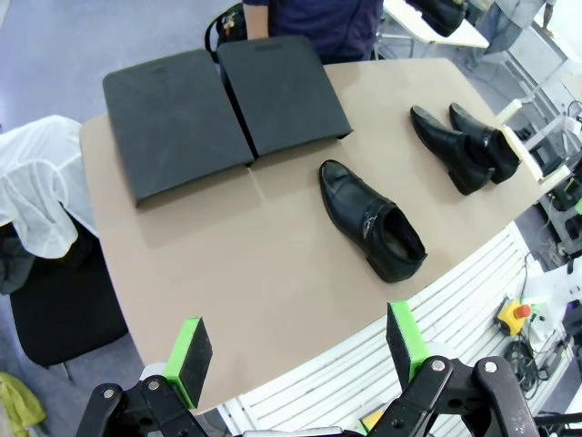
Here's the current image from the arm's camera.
For the white cloth located at <41, 163> versus the shoe located at <370, 218>, closer to the camera is the shoe.
The estimated width of the shoe located at <370, 218> is 3.9 inches.
Measured in 3D, the distance from the white cloth located at <41, 163> to the shoe located at <370, 218> is 32.9 inches.
